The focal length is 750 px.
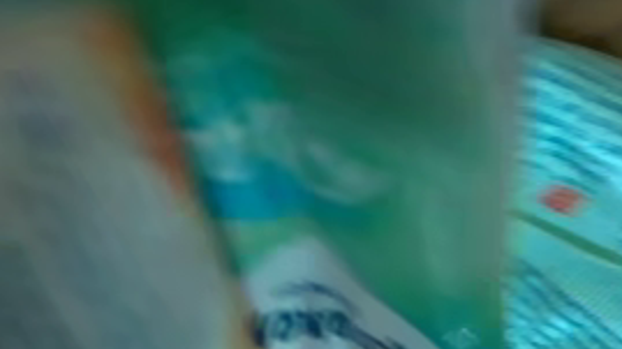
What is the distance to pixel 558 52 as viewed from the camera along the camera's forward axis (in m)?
0.114

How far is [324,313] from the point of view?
0.366 feet

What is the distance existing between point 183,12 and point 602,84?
6.2cm

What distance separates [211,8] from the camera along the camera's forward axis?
0.326ft

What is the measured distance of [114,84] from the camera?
8.7 centimetres

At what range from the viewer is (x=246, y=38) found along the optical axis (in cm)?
10.0

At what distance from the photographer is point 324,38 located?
9.9 cm

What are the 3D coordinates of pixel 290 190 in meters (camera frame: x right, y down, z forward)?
(-0.003, 0.002, 0.106)

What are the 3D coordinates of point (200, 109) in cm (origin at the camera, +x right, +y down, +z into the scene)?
(-1.5, -0.9, 10.1)

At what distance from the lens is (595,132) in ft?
0.369

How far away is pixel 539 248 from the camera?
11.9cm

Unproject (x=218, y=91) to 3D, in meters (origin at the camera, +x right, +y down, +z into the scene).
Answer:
(-0.012, -0.011, 0.102)

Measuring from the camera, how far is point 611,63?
11.4cm
